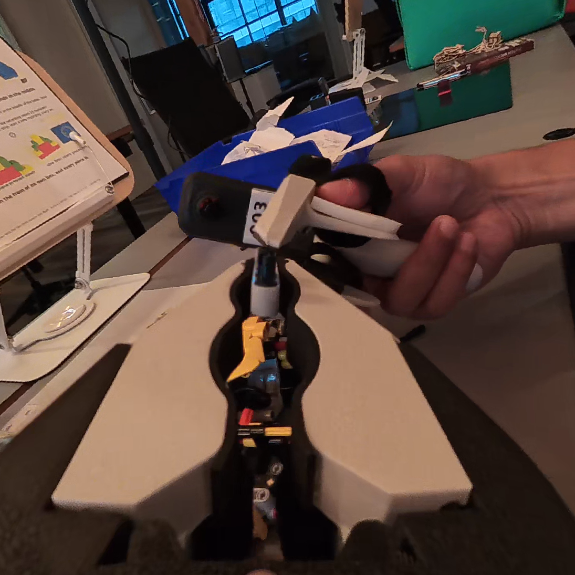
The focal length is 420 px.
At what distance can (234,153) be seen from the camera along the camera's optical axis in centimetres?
64.9

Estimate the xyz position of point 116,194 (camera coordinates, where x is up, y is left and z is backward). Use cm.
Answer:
(12.2, 22.9, -55.2)

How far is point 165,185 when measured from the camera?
2.140 ft

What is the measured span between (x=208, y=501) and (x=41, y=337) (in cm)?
56.4

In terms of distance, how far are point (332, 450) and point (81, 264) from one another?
0.61 meters

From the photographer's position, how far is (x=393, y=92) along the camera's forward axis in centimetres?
118.2

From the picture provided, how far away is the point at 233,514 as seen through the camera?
0.686 ft

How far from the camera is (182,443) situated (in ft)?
0.23

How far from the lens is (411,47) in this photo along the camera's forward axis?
1.32 metres

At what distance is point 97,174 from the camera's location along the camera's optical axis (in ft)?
1.78

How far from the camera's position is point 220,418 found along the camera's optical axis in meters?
0.08

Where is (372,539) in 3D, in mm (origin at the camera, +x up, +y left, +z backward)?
(-35, -11, -58)

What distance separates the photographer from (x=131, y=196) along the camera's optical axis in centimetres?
481.6

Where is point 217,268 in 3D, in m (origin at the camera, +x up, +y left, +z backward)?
(0.025, 0.096, -0.555)
